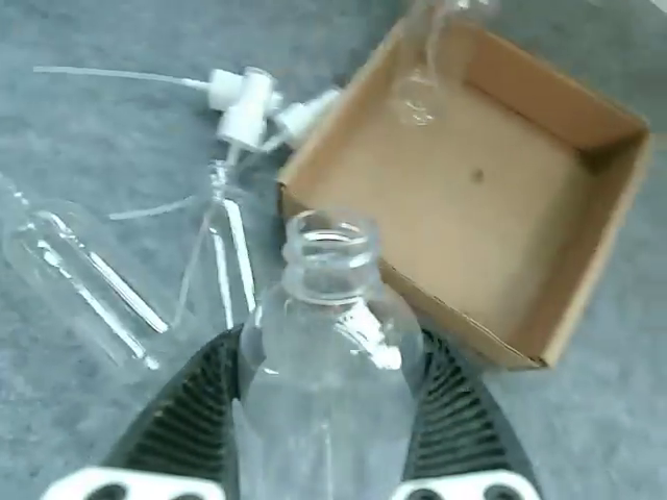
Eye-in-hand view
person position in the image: no person visible
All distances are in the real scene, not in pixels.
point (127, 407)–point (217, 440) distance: 15.6 cm
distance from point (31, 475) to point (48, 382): 4.0 cm
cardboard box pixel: (511, 230)
